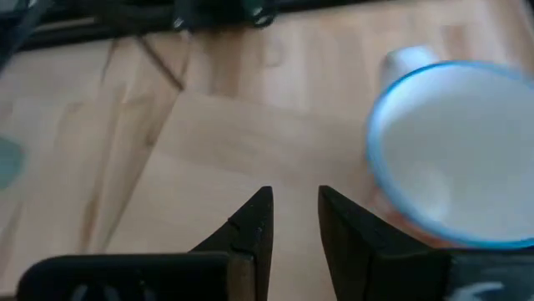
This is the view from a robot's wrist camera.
<question>Given the gripper's current pointing direction, how far ahead of the fingertips is the white-lined mug at column 455, row 150, in inches?</question>
<answer>0.5 inches</answer>
<question>how far left or right do the fingers have to go to be in line with the white-lined mug at column 455, row 150
I need it in inches.</question>
<answer>2.7 inches to the right</answer>
<question>Vertical offset of the white-lined mug at column 455, row 150 w.r.t. gripper axis, tool frame. I need it in inches.</question>
<answer>0.6 inches up</answer>
